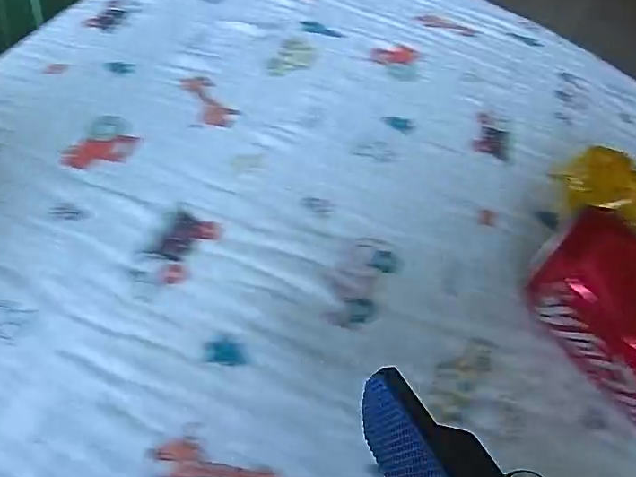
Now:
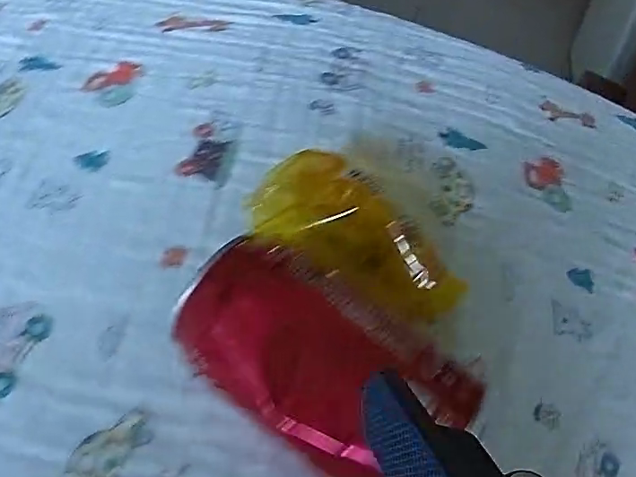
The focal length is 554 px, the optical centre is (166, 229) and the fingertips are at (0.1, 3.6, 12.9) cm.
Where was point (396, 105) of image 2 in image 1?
[611, 128]
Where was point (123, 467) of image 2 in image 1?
[475, 390]
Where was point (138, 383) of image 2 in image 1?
[478, 319]
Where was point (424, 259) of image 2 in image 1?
out of view
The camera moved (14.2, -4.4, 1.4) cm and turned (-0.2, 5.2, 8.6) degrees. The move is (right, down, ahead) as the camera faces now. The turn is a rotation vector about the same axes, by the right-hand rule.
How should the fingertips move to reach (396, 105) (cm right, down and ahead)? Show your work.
Match in image 1: (611, 128)
Lens distortion: too large to triangulate
Depth by eye ≈ 32.1 cm
Right of the camera ≈ 14.5 cm
Down from the camera ≈ -7.8 cm
From the fingertips = (right, down, depth) - fingertips = (14.5, -7.8, 32.1) - (0.1, 3.6, 12.9) = (14.4, -11.4, 19.2) cm
Between the fingers? no
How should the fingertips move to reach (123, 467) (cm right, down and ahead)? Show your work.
Match in image 1: (475, 390)
Lens distortion: too large to triangulate
Depth by eye ≈ 20.5 cm
Right of the camera ≈ -1.7 cm
Down from the camera ≈ 9.5 cm
From the fingertips = (right, down, depth) - fingertips = (-1.7, 9.5, 20.5) - (0.1, 3.6, 12.9) = (-1.8, 5.9, 7.6) cm
Between the fingers? no
